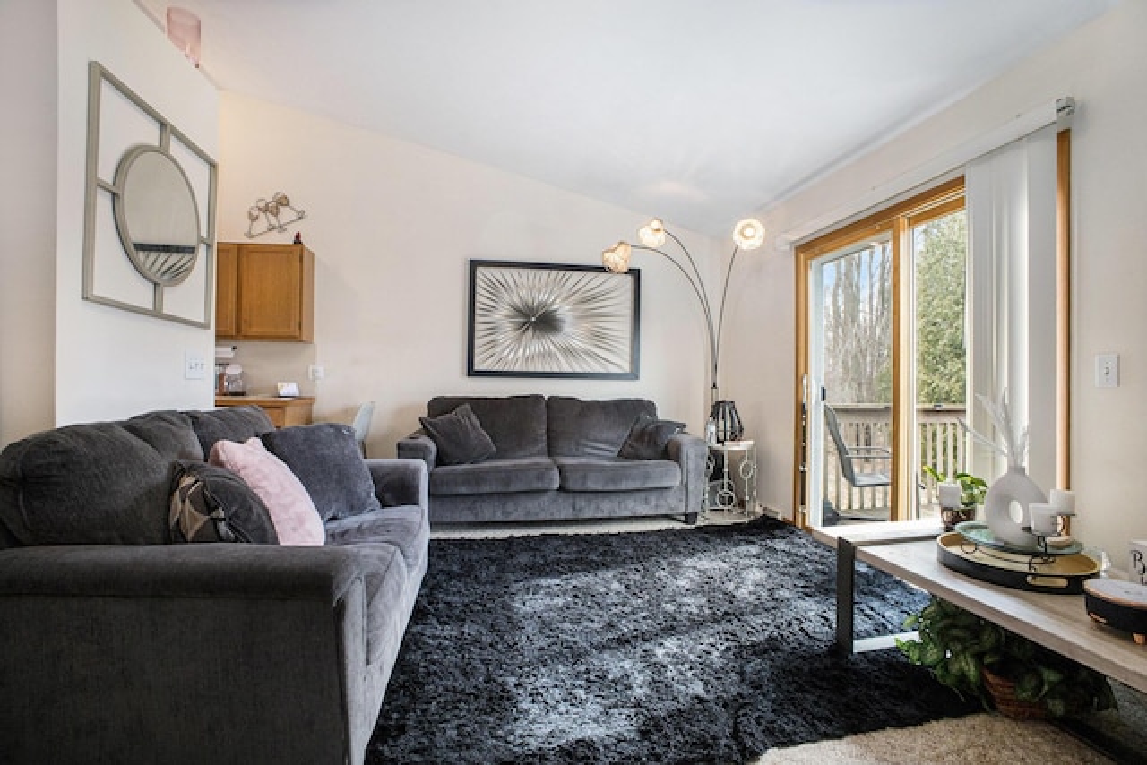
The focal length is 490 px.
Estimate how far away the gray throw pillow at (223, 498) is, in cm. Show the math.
Endpoints: (167, 522), (273, 523)
Real size: about 26.6 cm
Apparent size = sqrt((273 - 167)^2 + (523 - 522)^2) = 106 px
Distance from the camera = focal length * real size / apparent size = 490 * 26.6 / 106 = 123.0 cm
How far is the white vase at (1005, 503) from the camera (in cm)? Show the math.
Endpoints: (1015, 465), (1015, 547)
Real size: about 25.2 cm
Apparent size = 547 - 465 = 82 px
Distance from the camera = focal length * real size / apparent size = 490 * 25.2 / 82 = 150.6 cm
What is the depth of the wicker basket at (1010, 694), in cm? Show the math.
Endpoints: (982, 671), (1046, 718)
Real size: about 22.7 cm
Apparent size = sqrt((1046 - 982)^2 + (718 - 671)^2) = 79 px
Distance from the camera = focal length * real size / apparent size = 490 * 22.7 / 79 = 140.8 cm
